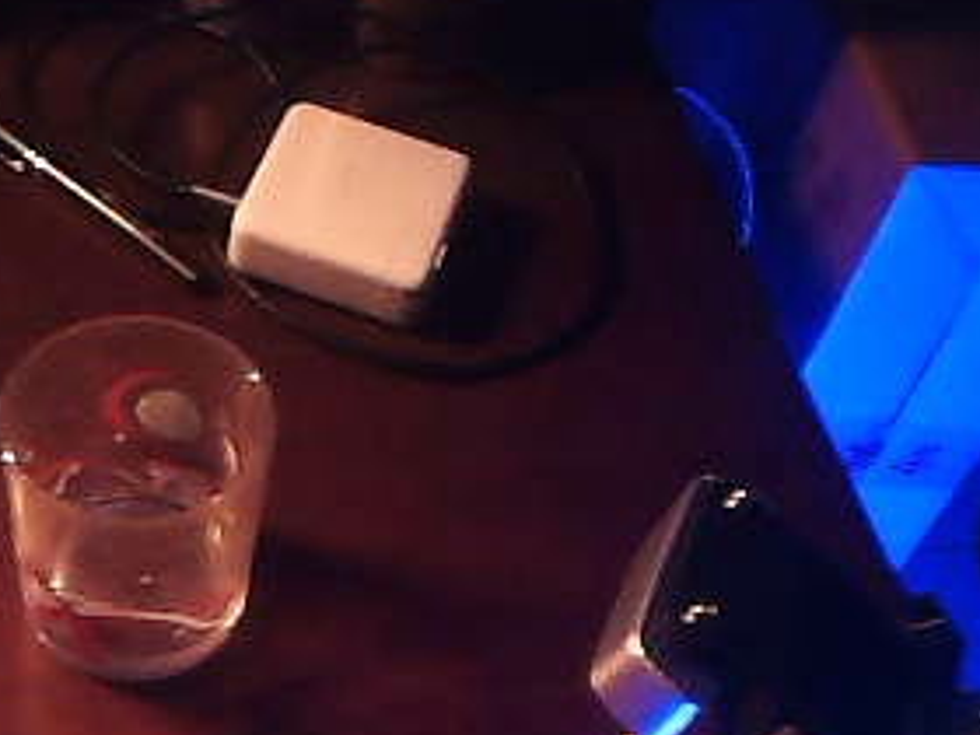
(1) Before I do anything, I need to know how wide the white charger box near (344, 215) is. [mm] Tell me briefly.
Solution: About 78 millimeters, judging by the image.
